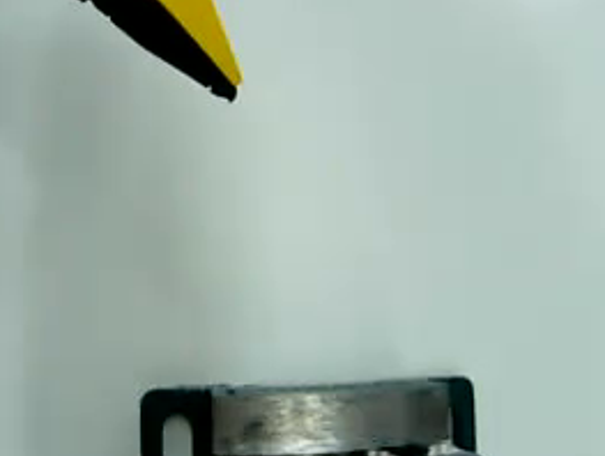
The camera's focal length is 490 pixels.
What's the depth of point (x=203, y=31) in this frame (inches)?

Somewhere near 4.7 inches.

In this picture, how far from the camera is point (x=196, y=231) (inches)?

It's roughly 8.1 inches from the lens.

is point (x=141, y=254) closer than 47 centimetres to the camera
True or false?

True.

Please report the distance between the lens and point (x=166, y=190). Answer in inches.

It's 8.3 inches away.

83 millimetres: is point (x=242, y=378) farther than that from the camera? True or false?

True.

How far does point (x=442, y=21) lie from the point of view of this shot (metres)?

It's 0.270 metres away.

